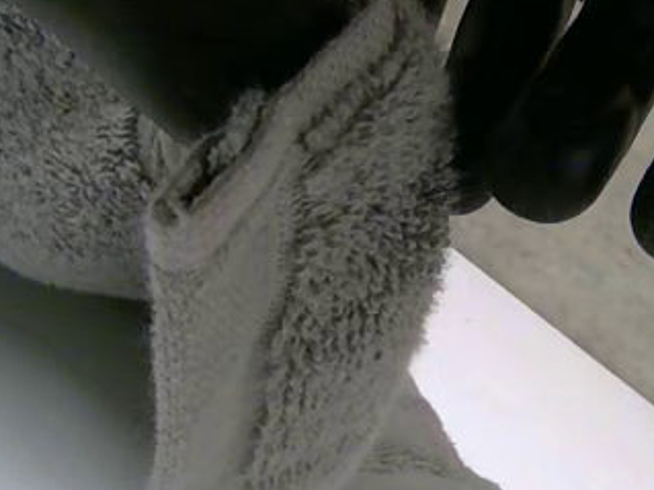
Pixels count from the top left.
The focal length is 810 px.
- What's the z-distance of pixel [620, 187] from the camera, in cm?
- Approximately 58.8 centimetres
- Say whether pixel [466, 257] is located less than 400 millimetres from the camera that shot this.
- No
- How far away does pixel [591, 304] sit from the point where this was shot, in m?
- Approximately 0.612 metres
